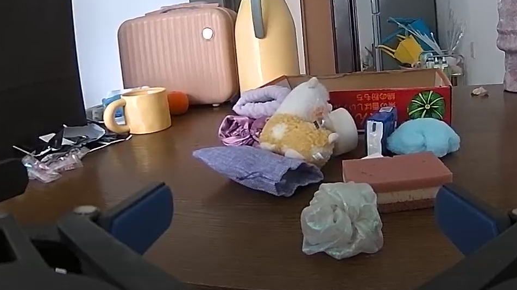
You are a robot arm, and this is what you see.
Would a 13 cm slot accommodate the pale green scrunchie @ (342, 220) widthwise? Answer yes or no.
yes

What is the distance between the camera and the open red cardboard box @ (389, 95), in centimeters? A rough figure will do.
Close to 60 cm.

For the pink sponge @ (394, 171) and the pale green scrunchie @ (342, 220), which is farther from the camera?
Probably the pink sponge.

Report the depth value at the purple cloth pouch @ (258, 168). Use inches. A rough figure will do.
About 17 in.

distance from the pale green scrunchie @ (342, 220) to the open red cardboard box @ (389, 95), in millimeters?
Close to 350 mm.

